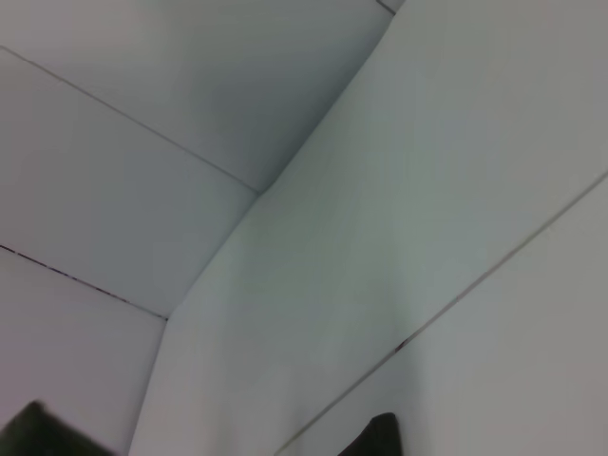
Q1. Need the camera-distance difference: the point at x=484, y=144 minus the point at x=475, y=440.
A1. The distance from the camera to the point at x=484, y=144 exceeds that to the point at x=475, y=440 by 5.8 inches.

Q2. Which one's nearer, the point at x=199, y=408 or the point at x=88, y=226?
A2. Measured from the camera, the closer of the point at x=199, y=408 and the point at x=88, y=226 is the point at x=199, y=408.

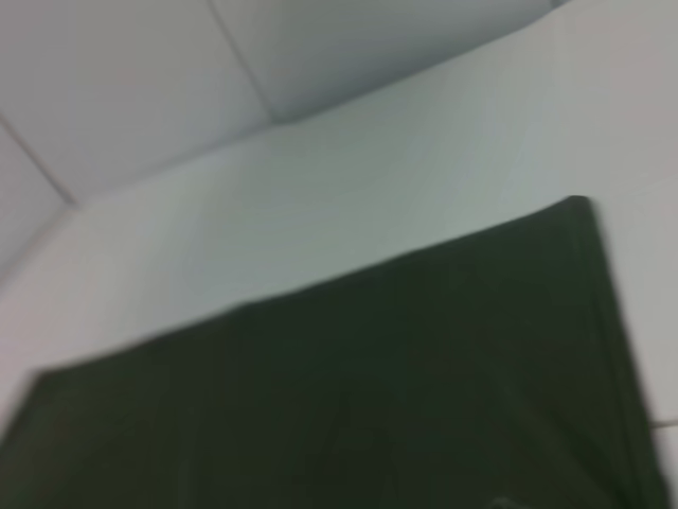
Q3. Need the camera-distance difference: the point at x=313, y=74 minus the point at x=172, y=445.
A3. The distance from the camera to the point at x=313, y=74 exceeds that to the point at x=172, y=445 by 15.9 inches.

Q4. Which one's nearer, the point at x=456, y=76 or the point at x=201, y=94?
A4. Measured from the camera, the closer of the point at x=456, y=76 and the point at x=201, y=94 is the point at x=456, y=76.

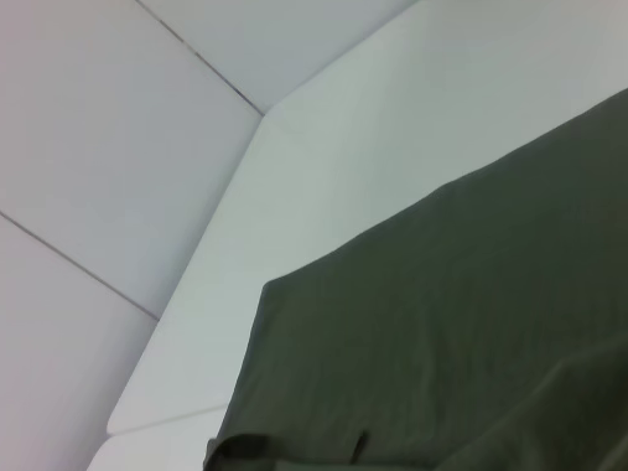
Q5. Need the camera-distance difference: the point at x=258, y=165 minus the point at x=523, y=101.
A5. The distance from the camera to the point at x=258, y=165 exceeds that to the point at x=523, y=101 by 17.2 inches.

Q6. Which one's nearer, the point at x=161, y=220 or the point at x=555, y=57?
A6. Measured from the camera, the closer of the point at x=161, y=220 and the point at x=555, y=57 is the point at x=555, y=57.

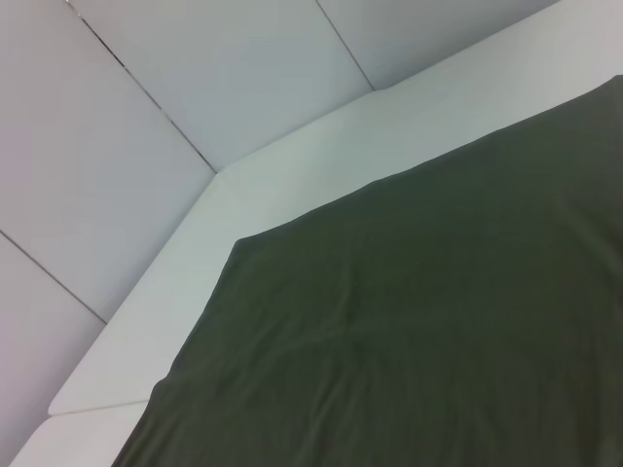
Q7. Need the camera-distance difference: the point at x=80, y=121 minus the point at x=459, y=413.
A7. The distance from the camera to the point at x=80, y=121 exceeds that to the point at x=459, y=413 by 23.7 inches.

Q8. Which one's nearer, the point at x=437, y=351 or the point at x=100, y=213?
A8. Measured from the camera, the closer of the point at x=437, y=351 and the point at x=100, y=213 is the point at x=437, y=351.

